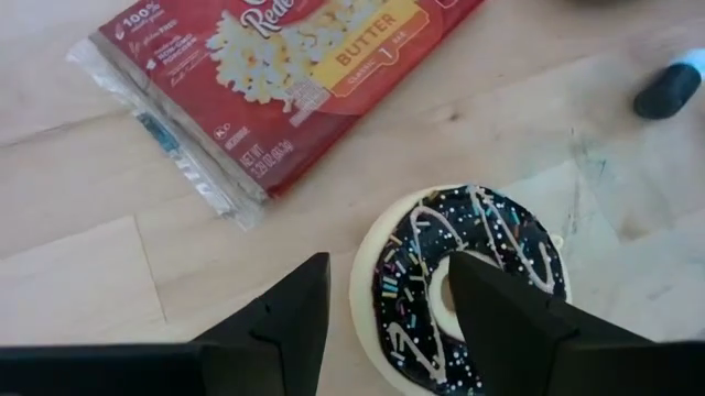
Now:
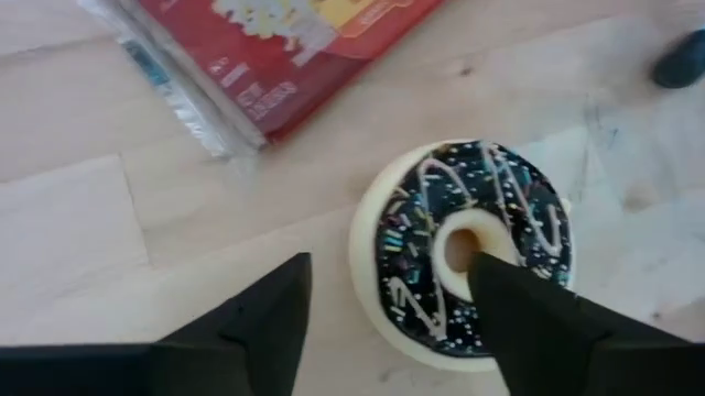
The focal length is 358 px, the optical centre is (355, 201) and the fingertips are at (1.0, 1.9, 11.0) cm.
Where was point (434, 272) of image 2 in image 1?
[431, 315]
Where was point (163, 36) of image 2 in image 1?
[173, 108]
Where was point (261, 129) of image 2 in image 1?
[263, 185]
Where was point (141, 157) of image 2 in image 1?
[154, 218]
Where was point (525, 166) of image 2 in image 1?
[513, 207]
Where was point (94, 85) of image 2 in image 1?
[111, 154]
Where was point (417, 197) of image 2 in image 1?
[410, 244]
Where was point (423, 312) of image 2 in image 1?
[422, 356]
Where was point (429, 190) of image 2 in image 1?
[420, 237]
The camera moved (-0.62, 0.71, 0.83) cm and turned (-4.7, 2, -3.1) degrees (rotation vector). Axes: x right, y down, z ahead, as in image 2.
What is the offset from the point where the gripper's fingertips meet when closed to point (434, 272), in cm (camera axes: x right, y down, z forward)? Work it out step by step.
Match in image 1: (431, 315)
Lens distortion: small
Without the rotation = (431, 315) rotated by (4.7, -2, 3.1) degrees = (411, 286)
Shift in x = 411 − 434 = -23 px
Pixels from centre = 411 − 355 = 56 px
Depth = (focal length × move right − pixels from centre × move ahead) ÷ shift = (358 × (-0.62) − 56 × 0.83) ÷ (-23) = (-221.96 − 46.48) ÷ (-23) = -268.44 ÷ (-23) = 11.7 cm
Right of the camera = (x − centre x) × depth ÷ focal length = (434 − 355) × 11.7 ÷ 358 = 2.6 cm
Down from the camera = (y − centre y) × depth ÷ focal length = (272 − 201) × 11.7 ÷ 358 = 2.3 cm
From the fingertips = (right, down, depth) − fingertips = (2.6, 2.3, 11.7) − (1.0, 1.9, 11.0) = (1.6, 0.4, 0.7) cm
Between the fingers? maybe
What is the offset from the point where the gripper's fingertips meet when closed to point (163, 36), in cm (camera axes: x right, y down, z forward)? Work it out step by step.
Match in image 1: (173, 108)
Lens distortion: small
Without the rotation = (173, 108) rotated by (4.7, -2, 3.1) degrees = (158, 63)
Shift in y = 63 − 36 = 27 px
Pixels from centre = 63 − 201 = -138 px
Depth = (focal length × move down − pixels from centre × move ahead) ÷ shift = (358 × 0.71 − (-138) × 0.83) ÷ 27 = (254.18 − (-114.54)) ÷ 27 = 368.72 ÷ 27 = 13.7 cm
Right of the camera = (x − centre x) × depth ÷ focal length = (163 − 355) × 13.7 ÷ 358 = -7.3 cm
Down from the camera = (y − centre y) × depth ÷ focal length = (36 − 201) × 13.7 ÷ 358 = -6.3 cm
From the fingertips = (right, down, depth) − fingertips = (-7.3, -6.3, 13.7) − (1.0, 1.9, 11.0) = (-8.3, -8.2, 2.7) cm
Between the fingers? no
